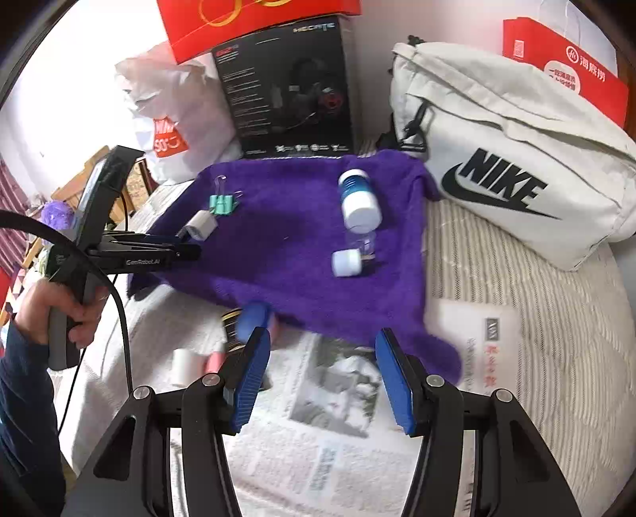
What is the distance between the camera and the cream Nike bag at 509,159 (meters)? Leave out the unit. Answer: 0.168
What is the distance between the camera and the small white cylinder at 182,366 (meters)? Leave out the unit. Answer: 0.171
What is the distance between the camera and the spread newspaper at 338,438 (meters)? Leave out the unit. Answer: 0.146
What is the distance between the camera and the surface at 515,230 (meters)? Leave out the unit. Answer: 0.209
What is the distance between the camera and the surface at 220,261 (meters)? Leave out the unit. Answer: 0.260
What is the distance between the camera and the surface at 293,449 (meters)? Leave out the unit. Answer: 0.143
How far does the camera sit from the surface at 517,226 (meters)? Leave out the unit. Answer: 0.204
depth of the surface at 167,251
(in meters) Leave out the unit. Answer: 0.186
